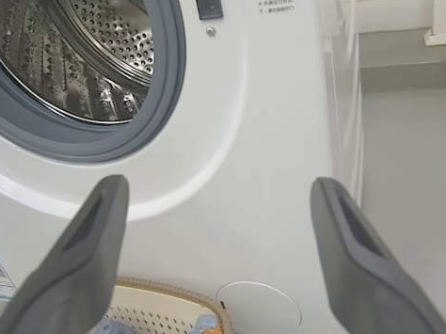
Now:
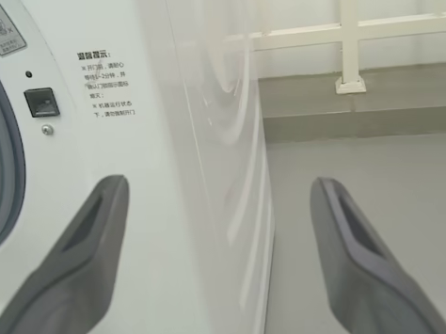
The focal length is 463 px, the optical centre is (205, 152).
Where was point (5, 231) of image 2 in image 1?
[159, 126]
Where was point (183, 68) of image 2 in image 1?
out of view
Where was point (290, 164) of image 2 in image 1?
[376, 112]
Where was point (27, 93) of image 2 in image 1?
out of view
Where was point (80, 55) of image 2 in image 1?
out of view
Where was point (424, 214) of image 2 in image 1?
out of view
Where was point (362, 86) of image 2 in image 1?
out of view
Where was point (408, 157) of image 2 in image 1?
out of view
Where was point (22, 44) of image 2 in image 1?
out of view
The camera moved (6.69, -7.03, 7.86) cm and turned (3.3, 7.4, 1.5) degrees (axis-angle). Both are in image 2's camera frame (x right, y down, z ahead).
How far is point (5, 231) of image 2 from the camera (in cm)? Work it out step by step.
Same point in image 1: (159, 126)
Lens distortion: small
Corrected for the turn = (159, 126) rotated by (-3.3, -7.4, -1.5) degrees = (97, 154)
Shift in x = 97 - 5 = 92 px
Pixels from centre = 97 - 205 = -108 px
Depth = (focal length * move right - pixels from centre * move ahead) / shift = (463 * 6.69 - (-108) * 7.86) / 92 = (3097.47 - (-848.88)) / 92 = 3946.35 / 92 = 42.9 cm
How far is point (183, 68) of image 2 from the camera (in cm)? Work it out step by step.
Same point in image 1: out of view, so can't triangulate
Estimated depth ~ 34.5 cm
